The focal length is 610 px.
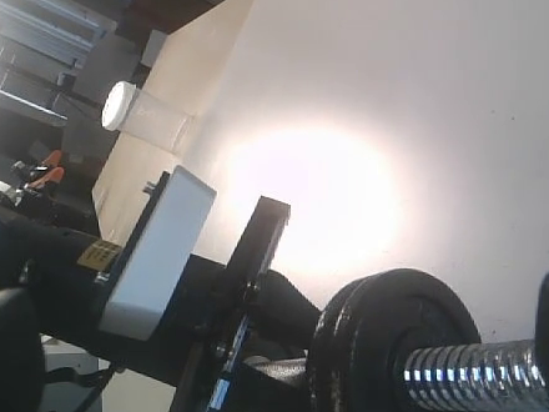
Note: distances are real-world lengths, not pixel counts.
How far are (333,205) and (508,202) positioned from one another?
0.17 metres

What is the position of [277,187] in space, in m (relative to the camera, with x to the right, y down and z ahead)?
(0.003, -0.017, 0.568)

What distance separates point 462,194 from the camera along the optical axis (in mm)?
341

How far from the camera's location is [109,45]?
4175 millimetres

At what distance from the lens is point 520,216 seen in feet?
0.98

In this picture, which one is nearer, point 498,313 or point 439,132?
point 498,313

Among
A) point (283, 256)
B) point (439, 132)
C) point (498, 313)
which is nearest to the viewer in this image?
point (498, 313)

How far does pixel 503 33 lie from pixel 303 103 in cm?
25.3

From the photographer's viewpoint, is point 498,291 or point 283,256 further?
point 283,256

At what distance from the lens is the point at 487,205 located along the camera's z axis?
32.0 cm

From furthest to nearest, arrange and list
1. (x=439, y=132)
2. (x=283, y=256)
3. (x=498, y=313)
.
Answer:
1. (x=283, y=256)
2. (x=439, y=132)
3. (x=498, y=313)

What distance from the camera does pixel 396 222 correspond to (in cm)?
38.5

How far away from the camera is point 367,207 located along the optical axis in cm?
42.0

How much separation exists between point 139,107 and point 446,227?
3.031ft

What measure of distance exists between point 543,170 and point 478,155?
0.156 ft

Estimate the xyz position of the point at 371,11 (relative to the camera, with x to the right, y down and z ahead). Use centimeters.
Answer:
(8.4, -16.8, 52.7)

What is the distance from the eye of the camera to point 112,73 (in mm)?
4126

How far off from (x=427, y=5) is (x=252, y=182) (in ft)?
0.85

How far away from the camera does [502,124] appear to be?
1.089ft

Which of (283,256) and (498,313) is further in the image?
(283,256)

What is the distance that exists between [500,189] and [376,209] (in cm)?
10.6

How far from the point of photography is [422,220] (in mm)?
362

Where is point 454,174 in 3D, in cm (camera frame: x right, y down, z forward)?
(10.3, -1.8, 35.2)
